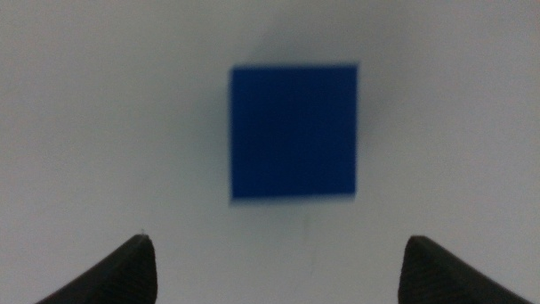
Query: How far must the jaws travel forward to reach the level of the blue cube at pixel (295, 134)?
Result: 1.8 in.
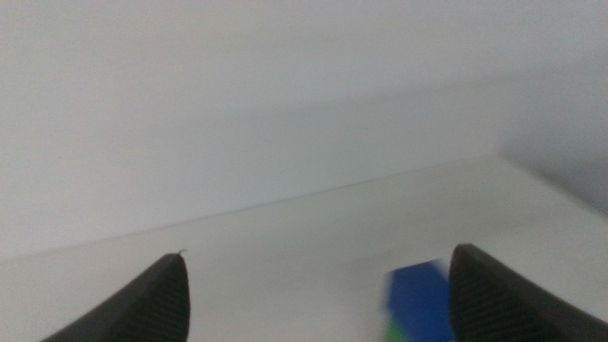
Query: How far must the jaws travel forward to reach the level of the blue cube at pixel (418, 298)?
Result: 7.7 in.
